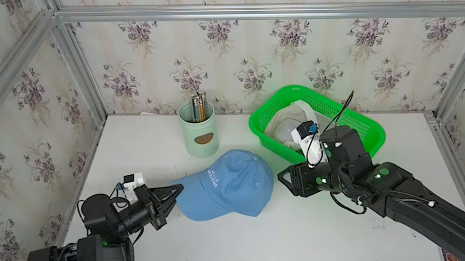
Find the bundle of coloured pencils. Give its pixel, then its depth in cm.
(198, 101), 102.5 cm
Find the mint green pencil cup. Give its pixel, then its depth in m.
(202, 138), 1.034 m
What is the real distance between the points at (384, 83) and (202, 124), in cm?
63.2
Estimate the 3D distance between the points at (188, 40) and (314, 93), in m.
0.44
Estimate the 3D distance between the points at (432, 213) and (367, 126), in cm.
59.7
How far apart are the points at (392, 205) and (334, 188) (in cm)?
13.6
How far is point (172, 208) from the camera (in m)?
0.81
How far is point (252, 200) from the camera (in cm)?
85.9
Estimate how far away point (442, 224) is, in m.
0.50
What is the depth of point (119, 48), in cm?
107.8
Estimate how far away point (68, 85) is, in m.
1.06
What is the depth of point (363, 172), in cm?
62.6
